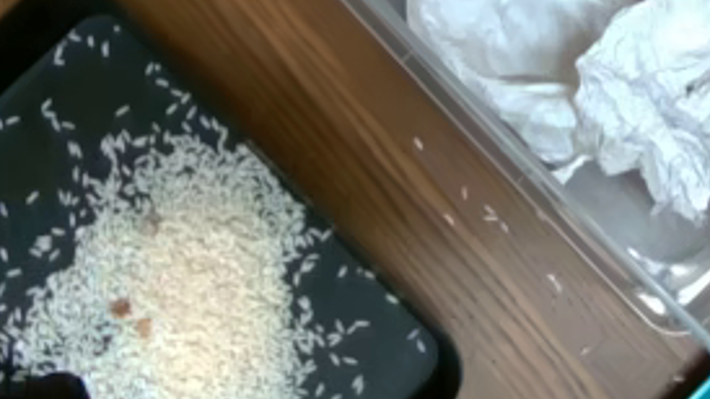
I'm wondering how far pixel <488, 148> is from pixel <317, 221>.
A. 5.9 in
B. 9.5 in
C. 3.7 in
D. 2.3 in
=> C
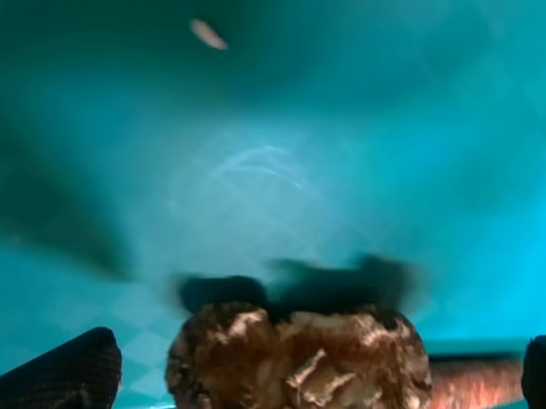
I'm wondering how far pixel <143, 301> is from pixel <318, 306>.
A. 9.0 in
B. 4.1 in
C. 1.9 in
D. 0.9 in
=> C
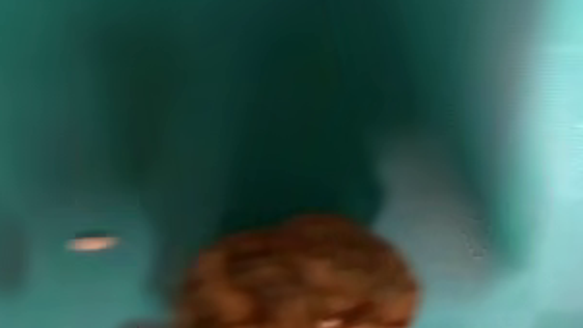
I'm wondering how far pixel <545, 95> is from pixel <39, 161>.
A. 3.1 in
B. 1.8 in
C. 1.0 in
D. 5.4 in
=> A
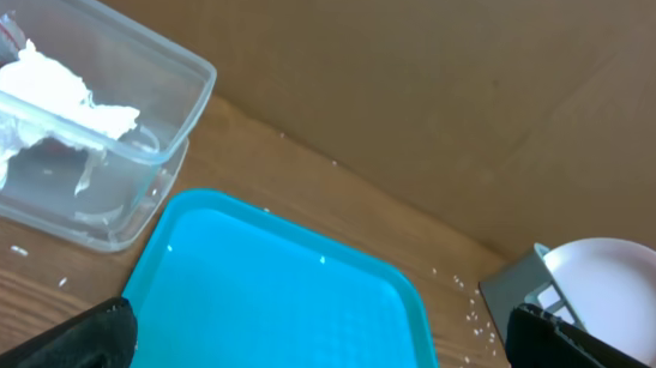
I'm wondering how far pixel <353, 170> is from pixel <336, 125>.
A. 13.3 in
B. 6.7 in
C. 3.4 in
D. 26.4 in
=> C
